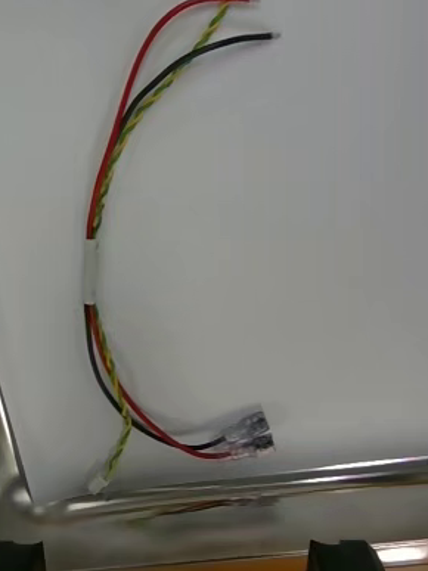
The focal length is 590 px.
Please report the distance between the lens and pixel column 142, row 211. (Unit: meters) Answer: 0.19 meters
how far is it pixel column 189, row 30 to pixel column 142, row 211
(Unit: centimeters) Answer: 6 centimeters
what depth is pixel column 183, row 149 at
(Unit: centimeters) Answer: 19 centimeters
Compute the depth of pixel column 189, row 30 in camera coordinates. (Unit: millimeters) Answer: 175 millimeters
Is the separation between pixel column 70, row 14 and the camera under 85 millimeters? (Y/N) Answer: N
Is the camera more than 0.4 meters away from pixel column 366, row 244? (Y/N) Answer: N
